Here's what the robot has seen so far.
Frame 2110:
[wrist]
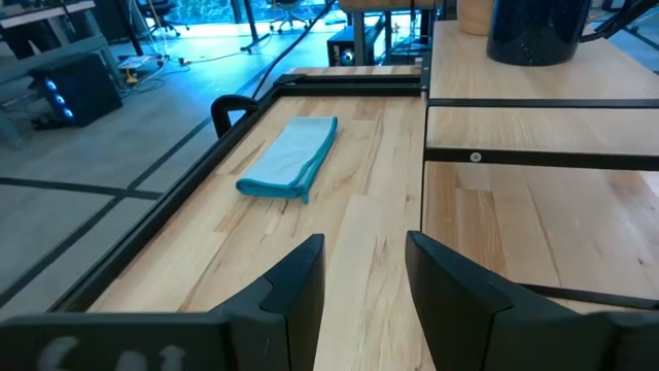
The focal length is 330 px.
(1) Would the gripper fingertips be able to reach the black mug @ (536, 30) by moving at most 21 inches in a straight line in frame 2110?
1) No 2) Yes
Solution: 2)
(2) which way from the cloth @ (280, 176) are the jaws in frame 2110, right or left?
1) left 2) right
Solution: 2)
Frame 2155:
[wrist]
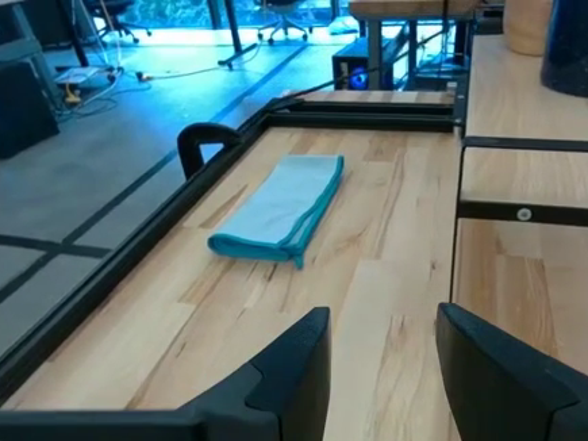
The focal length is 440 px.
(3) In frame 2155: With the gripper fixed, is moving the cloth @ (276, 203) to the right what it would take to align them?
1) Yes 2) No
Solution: 1)
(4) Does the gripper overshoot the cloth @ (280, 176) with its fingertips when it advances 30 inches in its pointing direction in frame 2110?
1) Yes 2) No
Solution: 1)
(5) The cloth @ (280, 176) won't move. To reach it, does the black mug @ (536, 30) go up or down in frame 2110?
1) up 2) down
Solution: 2)
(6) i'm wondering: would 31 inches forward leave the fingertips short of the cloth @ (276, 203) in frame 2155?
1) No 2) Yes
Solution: 1)
